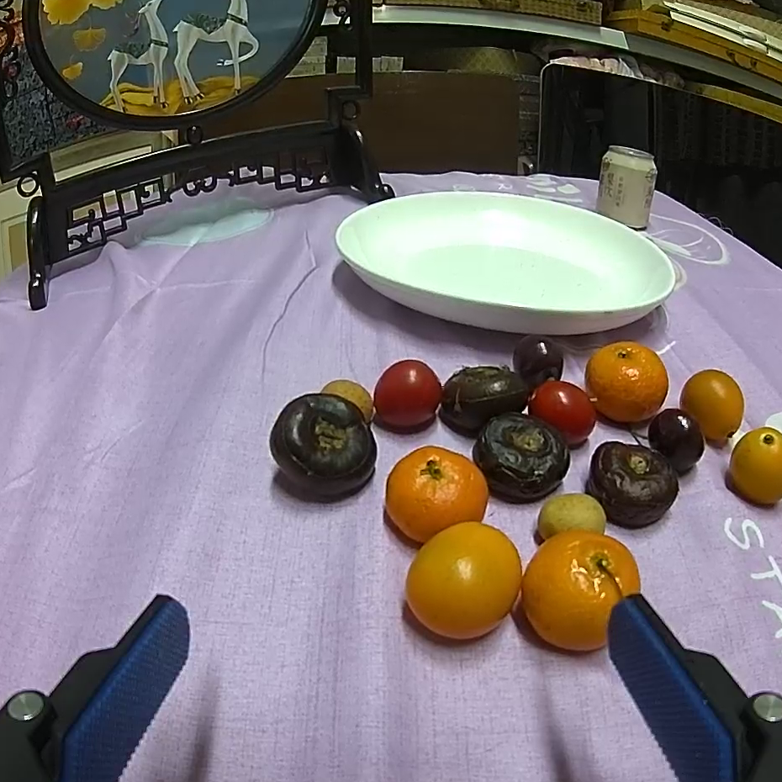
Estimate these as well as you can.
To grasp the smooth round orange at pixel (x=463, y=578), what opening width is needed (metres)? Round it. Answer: 0.04 m
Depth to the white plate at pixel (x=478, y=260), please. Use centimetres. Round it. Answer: 39 cm
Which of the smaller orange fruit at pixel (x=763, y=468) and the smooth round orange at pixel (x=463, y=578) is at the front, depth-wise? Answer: the smooth round orange
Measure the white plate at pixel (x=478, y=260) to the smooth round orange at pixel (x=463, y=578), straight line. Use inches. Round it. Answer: 12 in
